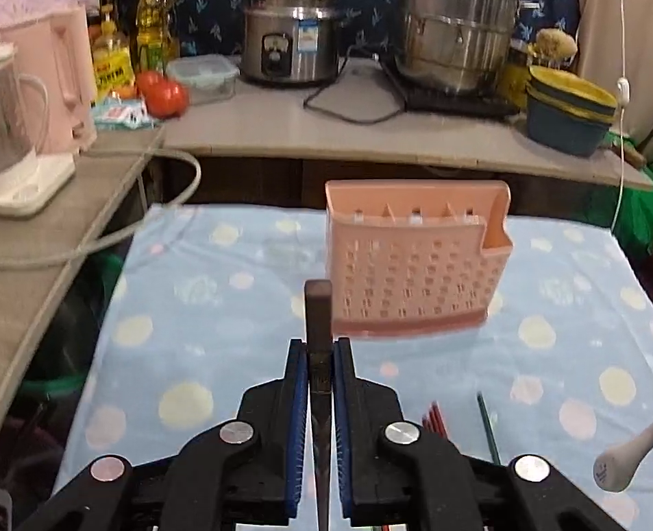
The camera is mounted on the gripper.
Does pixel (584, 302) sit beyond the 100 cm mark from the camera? No
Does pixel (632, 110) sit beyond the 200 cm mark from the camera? No
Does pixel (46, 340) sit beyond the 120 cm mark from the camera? No
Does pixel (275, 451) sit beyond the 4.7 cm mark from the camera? Yes
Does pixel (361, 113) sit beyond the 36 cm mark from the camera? Yes
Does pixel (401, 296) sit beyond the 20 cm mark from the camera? Yes
